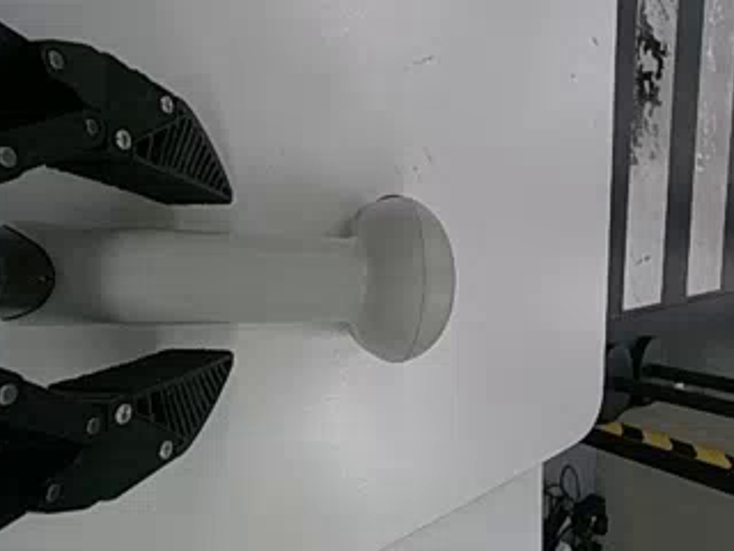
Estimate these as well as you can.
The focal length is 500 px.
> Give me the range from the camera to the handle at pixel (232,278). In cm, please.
16.5 cm
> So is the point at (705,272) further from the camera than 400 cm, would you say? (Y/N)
N
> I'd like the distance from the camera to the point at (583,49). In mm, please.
363 mm
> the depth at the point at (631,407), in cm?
209.9 cm
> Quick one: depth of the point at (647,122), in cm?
208.3 cm
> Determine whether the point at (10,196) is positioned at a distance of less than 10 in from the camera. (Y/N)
Y
